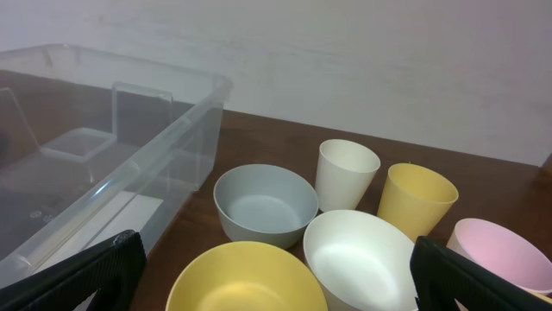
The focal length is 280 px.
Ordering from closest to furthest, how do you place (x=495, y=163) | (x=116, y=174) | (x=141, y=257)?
(x=141, y=257), (x=116, y=174), (x=495, y=163)

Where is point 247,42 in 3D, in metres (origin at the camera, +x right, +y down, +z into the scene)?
(-0.050, -0.218, 0.547)

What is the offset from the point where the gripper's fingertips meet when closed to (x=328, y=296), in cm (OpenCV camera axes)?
(4.5, 8.2, 13.3)

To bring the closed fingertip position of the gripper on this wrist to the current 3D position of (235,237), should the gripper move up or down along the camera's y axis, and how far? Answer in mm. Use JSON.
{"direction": "down", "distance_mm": 53}

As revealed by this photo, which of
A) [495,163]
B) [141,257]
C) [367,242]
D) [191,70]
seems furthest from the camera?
[495,163]

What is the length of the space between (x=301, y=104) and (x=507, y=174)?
0.437 meters

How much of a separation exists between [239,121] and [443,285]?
53.2 centimetres

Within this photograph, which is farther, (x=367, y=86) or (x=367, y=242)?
(x=367, y=86)

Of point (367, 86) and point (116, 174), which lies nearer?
point (116, 174)

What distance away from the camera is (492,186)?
506 millimetres

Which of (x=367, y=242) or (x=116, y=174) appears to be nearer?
(x=116, y=174)

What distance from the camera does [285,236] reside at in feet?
0.920

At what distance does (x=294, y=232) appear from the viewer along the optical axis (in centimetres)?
28.8

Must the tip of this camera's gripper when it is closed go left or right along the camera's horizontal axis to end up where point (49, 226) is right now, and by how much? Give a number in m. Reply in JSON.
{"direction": "left", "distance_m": 0.106}

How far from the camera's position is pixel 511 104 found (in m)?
0.553

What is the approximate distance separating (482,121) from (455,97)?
84mm

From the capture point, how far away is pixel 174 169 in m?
0.275

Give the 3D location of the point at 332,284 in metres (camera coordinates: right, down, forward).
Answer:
(0.060, 0.133, 0.284)

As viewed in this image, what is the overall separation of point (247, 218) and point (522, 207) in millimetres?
460

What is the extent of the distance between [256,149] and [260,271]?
0.869ft

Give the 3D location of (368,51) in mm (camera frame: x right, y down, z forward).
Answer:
(182, -196, 532)

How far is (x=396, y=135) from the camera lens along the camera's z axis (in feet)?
2.003

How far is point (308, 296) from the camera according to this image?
23.0 cm

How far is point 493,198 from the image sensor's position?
0.473 metres

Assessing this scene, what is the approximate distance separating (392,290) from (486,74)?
1.568 ft

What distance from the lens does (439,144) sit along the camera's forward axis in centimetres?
61.1

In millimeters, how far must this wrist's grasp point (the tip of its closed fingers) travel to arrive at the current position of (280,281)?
179
